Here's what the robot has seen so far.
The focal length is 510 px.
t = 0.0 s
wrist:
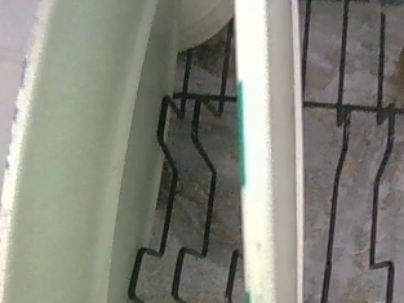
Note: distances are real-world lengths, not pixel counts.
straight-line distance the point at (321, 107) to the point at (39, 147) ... 269mm
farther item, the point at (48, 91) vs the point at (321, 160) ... The point at (321, 160)
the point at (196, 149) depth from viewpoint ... 350mm
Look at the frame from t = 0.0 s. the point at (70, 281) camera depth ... 130mm
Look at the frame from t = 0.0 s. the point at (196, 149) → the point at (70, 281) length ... 225mm
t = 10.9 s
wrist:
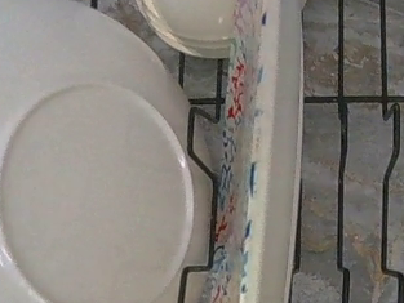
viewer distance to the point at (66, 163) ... 225mm
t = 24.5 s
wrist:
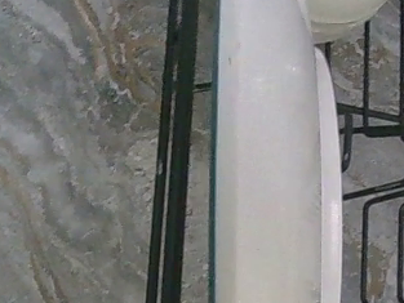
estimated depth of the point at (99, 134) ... 247mm
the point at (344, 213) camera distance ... 284mm
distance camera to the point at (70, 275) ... 230mm
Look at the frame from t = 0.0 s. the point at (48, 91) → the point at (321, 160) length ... 260mm
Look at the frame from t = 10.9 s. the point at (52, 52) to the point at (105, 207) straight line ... 72mm
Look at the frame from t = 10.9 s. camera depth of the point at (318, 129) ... 327mm
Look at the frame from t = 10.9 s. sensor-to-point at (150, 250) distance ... 251mm
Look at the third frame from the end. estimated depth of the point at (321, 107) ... 343mm
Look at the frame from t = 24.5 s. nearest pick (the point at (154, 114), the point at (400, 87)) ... The point at (154, 114)
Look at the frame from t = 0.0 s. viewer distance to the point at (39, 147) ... 101mm
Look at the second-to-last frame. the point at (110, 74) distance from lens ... 254mm
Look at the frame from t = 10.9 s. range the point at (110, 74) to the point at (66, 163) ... 53mm
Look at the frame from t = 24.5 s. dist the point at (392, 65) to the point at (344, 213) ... 104mm
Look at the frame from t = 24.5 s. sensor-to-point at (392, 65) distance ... 315mm
